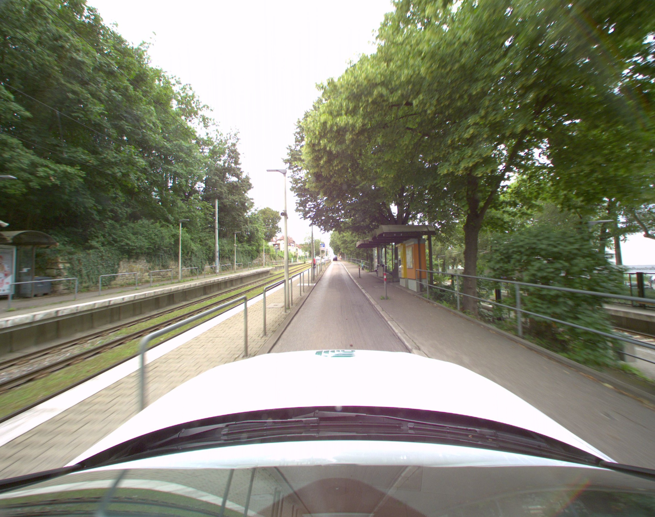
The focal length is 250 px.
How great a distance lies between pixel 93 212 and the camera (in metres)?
13.5

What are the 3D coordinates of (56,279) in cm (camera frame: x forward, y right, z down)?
(1137, -1276, 102)

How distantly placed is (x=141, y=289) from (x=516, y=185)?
694 inches

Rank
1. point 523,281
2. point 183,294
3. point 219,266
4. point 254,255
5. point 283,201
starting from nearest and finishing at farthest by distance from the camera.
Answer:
point 523,281, point 283,201, point 183,294, point 219,266, point 254,255

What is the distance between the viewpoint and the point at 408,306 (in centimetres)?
690

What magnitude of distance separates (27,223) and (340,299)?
1716 cm

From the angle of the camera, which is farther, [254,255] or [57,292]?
[254,255]

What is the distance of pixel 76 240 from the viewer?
1348cm

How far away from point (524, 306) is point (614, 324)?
19.0 m

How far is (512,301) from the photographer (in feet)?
16.8

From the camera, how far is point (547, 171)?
483cm

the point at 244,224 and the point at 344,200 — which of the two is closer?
the point at 344,200

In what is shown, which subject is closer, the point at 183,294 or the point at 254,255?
the point at 183,294

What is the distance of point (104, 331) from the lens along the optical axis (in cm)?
882

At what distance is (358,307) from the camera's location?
7434 mm

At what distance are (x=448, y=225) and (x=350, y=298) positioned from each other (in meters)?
8.39

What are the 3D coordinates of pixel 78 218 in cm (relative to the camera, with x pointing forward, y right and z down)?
(1427, -1478, -222)

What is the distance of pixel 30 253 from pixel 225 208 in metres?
17.9

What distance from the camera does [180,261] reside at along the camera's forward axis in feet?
66.0

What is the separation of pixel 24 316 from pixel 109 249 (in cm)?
806

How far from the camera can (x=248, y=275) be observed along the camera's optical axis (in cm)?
2543

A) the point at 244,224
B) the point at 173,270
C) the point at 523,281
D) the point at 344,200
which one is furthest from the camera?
the point at 244,224

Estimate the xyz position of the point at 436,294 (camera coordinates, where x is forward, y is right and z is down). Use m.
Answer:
(8.99, 3.82, 1.36)
